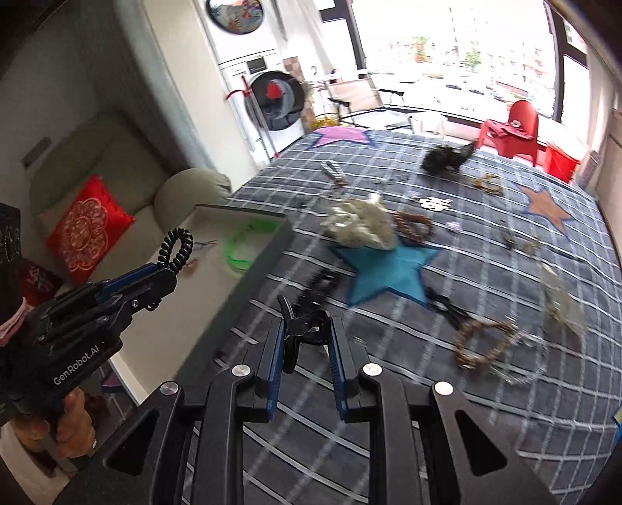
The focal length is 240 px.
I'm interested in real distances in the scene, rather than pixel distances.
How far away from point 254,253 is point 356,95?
161.6 cm

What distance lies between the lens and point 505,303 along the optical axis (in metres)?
0.185

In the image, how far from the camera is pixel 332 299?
0.247 m

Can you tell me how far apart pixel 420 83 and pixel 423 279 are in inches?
81.84

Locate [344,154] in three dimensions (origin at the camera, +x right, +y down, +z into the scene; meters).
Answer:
(0.082, -0.226, 0.447)

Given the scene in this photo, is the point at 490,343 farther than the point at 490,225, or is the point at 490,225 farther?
the point at 490,225

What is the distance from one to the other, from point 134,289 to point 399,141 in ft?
1.773

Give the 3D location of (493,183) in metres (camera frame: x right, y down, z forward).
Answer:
(0.317, -0.137, 0.291)

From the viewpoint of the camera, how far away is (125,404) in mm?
208

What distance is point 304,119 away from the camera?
185.4cm

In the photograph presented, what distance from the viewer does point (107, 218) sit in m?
0.701

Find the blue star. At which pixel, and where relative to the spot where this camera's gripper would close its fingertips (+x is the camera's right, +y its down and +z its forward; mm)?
(384,272), offset (87, -30, 122)

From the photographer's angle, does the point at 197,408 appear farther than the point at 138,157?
No

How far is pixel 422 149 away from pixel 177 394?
0.532m

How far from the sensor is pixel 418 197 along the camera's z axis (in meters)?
0.314

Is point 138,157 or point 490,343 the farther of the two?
point 138,157

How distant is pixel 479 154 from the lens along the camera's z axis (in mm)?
364

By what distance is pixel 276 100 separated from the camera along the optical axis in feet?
4.836
